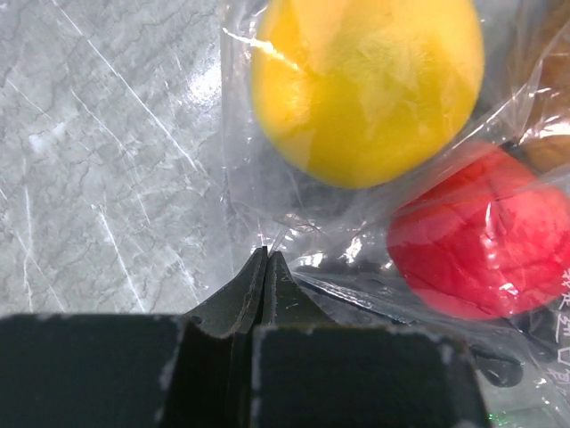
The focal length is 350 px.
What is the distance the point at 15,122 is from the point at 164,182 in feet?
0.247

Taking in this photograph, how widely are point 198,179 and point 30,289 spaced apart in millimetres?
133

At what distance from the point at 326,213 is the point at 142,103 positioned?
3.90 inches

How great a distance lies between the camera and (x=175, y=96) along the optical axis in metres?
0.156

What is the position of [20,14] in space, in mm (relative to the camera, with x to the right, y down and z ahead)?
(-111, -85, 146)

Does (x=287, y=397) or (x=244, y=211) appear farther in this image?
(x=244, y=211)

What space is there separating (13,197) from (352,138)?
18.1 centimetres

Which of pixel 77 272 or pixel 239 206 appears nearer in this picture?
pixel 239 206

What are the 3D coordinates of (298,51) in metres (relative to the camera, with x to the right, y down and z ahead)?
(0.005, -0.050, 0.105)

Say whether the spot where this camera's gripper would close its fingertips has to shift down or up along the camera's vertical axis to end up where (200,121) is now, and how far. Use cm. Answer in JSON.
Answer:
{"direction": "up", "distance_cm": 6.1}

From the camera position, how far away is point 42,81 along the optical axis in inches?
6.17

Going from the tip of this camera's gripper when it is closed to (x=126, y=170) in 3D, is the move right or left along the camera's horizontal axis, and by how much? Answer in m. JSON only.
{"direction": "left", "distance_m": 0.073}

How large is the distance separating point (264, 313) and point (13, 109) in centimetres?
16.4

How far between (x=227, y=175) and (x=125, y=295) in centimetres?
10.2

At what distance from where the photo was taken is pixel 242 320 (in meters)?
0.077

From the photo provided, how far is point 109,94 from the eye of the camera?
0.516 feet

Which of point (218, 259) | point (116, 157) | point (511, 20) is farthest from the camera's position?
point (218, 259)

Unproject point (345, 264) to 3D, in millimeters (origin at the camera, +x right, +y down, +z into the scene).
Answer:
(31, 24, 177)

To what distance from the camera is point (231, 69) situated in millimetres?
149

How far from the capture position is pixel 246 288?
9.9 centimetres

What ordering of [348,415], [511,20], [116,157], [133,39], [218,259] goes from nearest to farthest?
[348,415]
[511,20]
[133,39]
[116,157]
[218,259]

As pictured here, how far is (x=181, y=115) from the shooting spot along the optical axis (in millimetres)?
159

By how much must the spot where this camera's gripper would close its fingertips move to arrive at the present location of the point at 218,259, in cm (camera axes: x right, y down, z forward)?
(-3.0, 0.6, 4.2)

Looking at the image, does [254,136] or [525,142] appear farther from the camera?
[254,136]

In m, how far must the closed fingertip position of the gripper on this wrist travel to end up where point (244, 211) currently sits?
0.037

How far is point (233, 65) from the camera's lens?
14.8 centimetres

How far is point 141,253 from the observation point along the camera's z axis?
0.633ft
